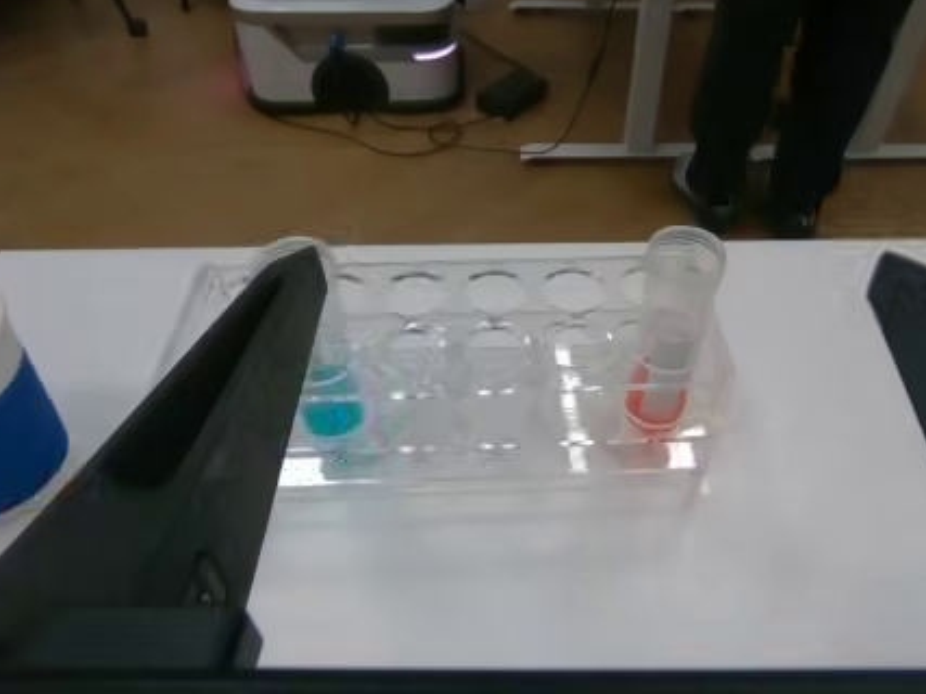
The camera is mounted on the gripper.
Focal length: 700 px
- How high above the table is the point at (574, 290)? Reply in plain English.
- It's 2.5 inches up.
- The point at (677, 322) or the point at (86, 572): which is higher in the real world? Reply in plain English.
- The point at (86, 572) is higher.
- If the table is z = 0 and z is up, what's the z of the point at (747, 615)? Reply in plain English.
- Its height is 0.0 inches.
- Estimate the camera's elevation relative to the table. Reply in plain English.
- It's 11.5 inches up.
